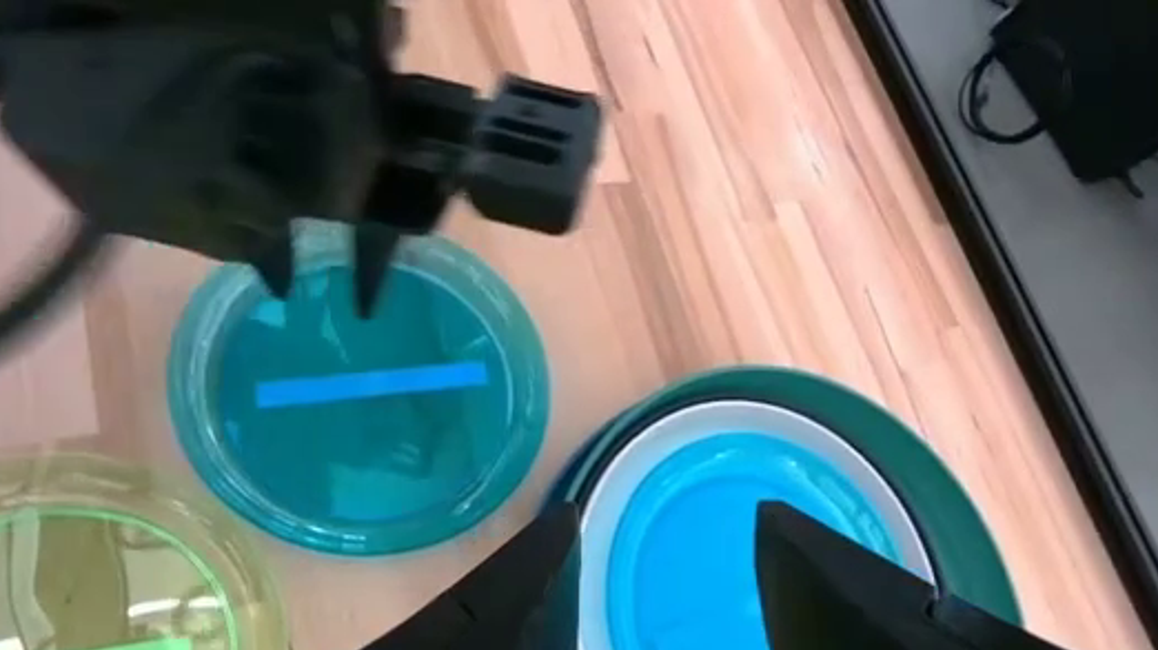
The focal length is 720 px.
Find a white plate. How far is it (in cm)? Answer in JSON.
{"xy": [604, 644], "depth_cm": 27.9}
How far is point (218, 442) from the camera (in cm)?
28.7
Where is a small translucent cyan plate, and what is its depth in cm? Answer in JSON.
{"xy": [360, 411], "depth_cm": 31.3}
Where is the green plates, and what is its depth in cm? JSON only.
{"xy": [69, 588], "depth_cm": 25.1}
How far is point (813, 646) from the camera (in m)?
0.084
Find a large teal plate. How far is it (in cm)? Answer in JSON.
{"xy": [915, 500], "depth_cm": 36.3}
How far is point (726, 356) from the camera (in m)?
0.401
